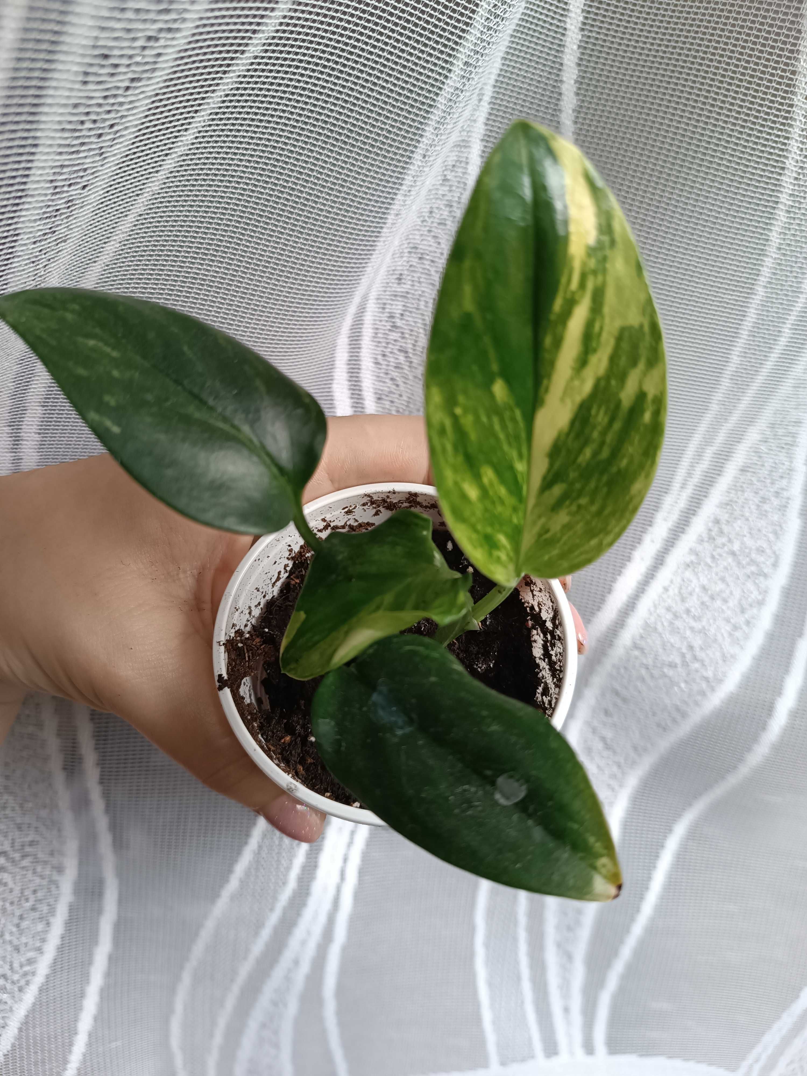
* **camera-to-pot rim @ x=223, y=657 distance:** 25.3 cm
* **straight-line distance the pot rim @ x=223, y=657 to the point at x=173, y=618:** 4.1 cm
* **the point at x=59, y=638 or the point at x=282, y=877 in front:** the point at x=59, y=638
